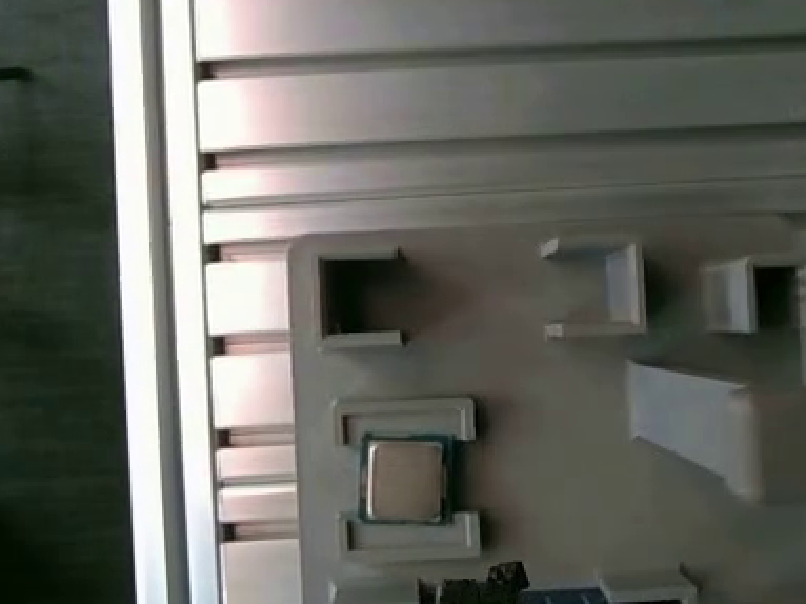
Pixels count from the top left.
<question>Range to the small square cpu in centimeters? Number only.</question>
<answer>33.9</answer>
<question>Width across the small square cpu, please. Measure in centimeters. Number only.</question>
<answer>3.6</answer>
